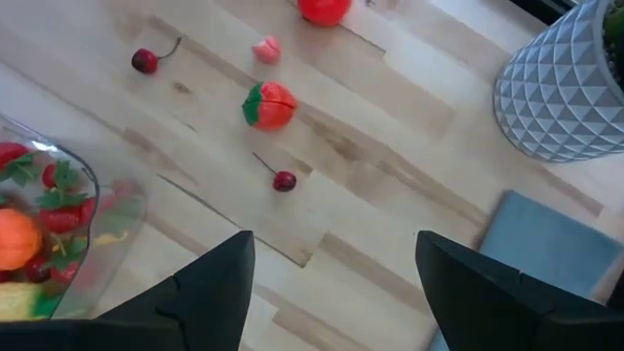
Prompt: If my eyes are on the red-and-green strawberry @ 270,104 and I'm where the camera is, should I glance left or right to spot the red strawberry @ 61,219?
Response: Left.

Prompt: Split the photo with one vertical cut so the red strawberry @ 61,219 and the red-and-green strawberry @ 270,104 land in different parts: is the red strawberry @ 61,219 in the left or right part?
Response: Left.

